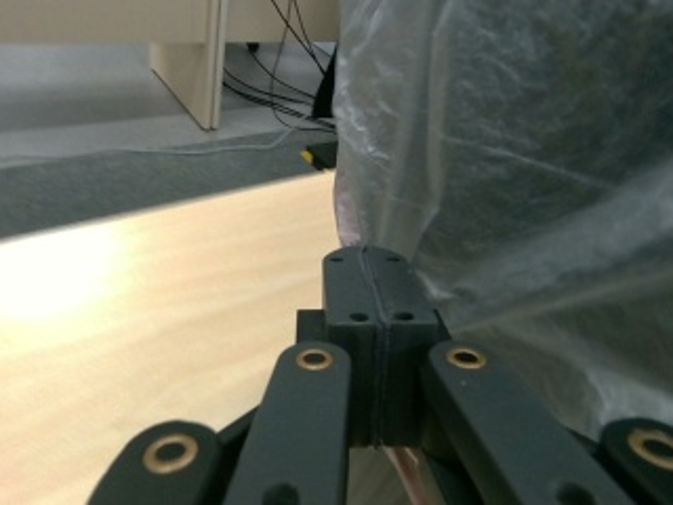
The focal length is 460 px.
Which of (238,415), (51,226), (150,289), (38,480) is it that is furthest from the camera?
(51,226)

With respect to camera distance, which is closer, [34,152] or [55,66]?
[34,152]

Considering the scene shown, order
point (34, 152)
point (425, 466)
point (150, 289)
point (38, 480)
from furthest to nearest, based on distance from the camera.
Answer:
point (34, 152) → point (150, 289) → point (38, 480) → point (425, 466)

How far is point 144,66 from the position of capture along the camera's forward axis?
1991 mm

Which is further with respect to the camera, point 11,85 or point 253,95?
point 253,95

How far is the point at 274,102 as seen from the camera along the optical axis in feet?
6.517

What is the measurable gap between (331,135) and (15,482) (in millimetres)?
1800

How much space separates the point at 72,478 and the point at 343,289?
0.211m

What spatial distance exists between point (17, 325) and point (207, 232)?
14.7 centimetres

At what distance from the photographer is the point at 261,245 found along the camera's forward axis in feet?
1.233

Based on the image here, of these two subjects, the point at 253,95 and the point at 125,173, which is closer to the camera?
the point at 125,173

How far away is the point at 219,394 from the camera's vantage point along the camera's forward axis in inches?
10.72

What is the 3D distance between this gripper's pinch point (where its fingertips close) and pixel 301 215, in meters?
0.310

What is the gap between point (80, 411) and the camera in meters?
0.245

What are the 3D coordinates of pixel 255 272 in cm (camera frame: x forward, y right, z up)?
(35.2, -6.3, -1.5)

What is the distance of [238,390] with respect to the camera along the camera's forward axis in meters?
0.277

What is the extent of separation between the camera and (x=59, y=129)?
4.913ft

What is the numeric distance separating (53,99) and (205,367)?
1.755 meters

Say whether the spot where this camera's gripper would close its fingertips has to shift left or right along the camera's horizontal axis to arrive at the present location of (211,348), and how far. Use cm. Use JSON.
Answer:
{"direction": "left", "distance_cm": 8.8}

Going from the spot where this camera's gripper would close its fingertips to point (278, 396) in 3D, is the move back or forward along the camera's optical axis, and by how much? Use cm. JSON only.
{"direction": "back", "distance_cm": 5.2}

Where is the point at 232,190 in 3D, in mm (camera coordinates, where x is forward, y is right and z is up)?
(1479, -340, 202)

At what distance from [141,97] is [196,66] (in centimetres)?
32.1

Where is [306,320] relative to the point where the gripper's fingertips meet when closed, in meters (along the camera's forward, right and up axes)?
(-0.020, -0.013, -0.007)

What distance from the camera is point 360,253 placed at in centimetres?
12.5

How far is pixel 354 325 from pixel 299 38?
5.348ft

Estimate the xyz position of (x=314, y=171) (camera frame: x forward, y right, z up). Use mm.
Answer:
(1671, -82, 296)

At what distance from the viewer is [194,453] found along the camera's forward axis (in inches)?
2.16
